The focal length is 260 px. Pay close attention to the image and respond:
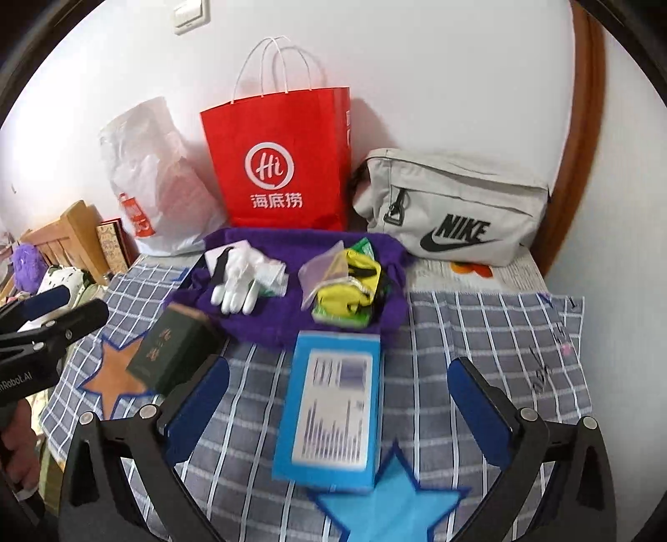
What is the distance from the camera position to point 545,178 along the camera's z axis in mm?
405

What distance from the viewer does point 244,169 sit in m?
0.382

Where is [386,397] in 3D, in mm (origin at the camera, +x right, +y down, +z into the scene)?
(55, 131, 273)

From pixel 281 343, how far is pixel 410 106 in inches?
17.80

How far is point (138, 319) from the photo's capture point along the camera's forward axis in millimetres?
360

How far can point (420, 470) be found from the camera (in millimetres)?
207

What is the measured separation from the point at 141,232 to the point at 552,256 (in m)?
0.937

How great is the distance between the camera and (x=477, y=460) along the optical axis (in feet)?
0.656

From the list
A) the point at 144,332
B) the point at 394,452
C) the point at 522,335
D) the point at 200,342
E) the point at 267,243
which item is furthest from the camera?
the point at 267,243

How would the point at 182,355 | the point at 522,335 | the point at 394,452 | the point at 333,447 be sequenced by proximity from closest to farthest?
the point at 333,447 → the point at 394,452 → the point at 182,355 → the point at 522,335

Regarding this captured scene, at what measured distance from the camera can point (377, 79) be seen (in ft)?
1.138

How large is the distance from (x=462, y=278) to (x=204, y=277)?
0.443m

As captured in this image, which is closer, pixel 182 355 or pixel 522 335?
pixel 182 355

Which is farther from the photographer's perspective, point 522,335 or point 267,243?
point 267,243

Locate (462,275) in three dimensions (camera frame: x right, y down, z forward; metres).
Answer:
(0.213, -0.014, 0.409)

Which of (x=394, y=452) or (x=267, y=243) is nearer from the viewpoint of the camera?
(x=394, y=452)

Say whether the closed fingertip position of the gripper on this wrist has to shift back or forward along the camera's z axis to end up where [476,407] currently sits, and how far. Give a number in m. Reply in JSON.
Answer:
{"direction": "back", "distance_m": 0.050}

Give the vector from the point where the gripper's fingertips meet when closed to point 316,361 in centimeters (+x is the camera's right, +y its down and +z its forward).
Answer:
(-2.3, 4.1, 11.9)

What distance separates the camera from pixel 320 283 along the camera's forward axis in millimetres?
333

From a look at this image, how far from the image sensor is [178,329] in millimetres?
272

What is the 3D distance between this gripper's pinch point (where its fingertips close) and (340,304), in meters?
0.181

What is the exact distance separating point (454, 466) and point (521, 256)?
1.456 feet

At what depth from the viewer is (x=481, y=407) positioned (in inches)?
2.96

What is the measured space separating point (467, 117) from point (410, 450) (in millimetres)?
540

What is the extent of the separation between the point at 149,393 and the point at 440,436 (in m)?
0.382

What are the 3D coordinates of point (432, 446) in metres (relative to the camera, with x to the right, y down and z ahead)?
(0.101, 0.175, 0.223)

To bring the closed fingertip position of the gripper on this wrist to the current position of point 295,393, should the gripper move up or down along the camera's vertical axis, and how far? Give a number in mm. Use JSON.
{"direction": "down", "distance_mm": 68}
